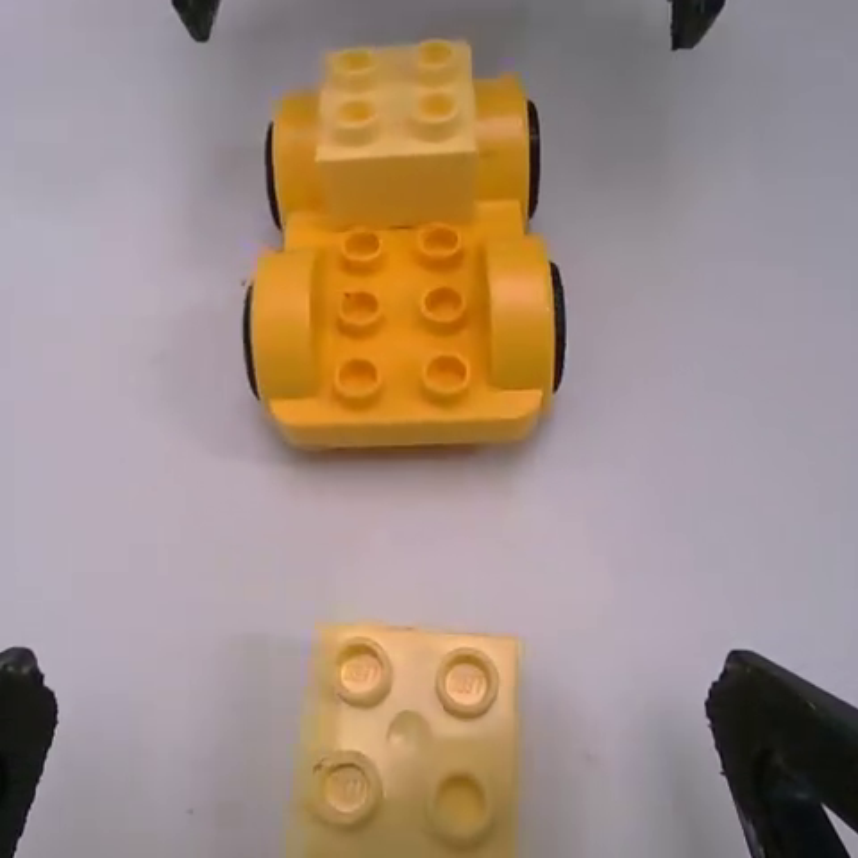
1. lateral offset of the wheel at (x=247, y=302) from the gripper fingers, in millimetres?
25 millimetres to the left to line up with the wheel at (x=247, y=302).
2. lateral offset of the yellow block at (x=399, y=338) from the gripper fingers, in millimetres?
5 millimetres to the right to line up with the yellow block at (x=399, y=338).
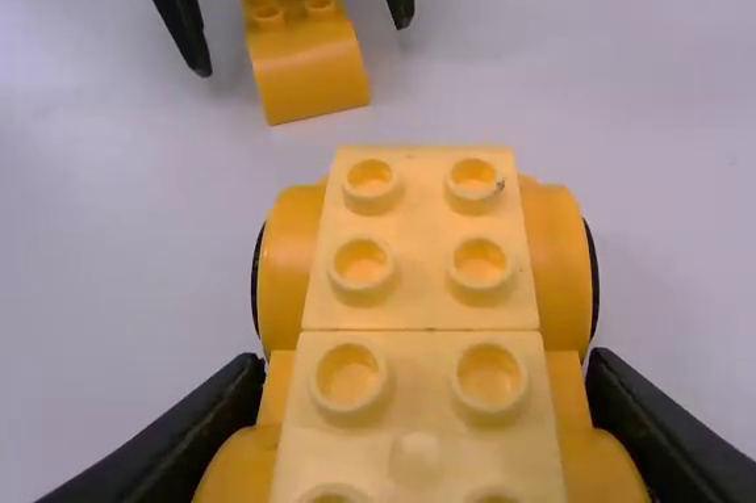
3. lateral offset of the yellow block at (x=305, y=55) from the gripper fingers, in millimetres?
35 millimetres to the left to line up with the yellow block at (x=305, y=55).
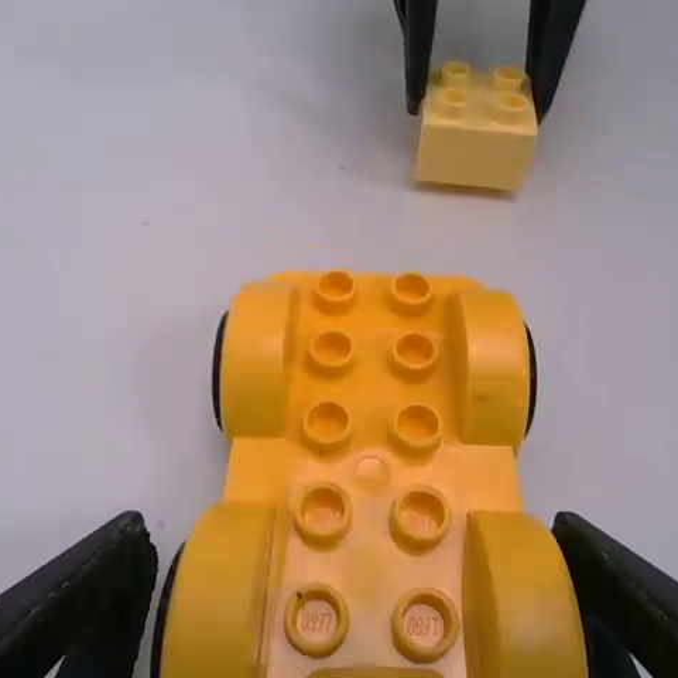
4. lateral offset of the pale-yellow plastic block at (x=479, y=120) from the gripper fingers, in millimetres?
38 millimetres to the right to line up with the pale-yellow plastic block at (x=479, y=120).
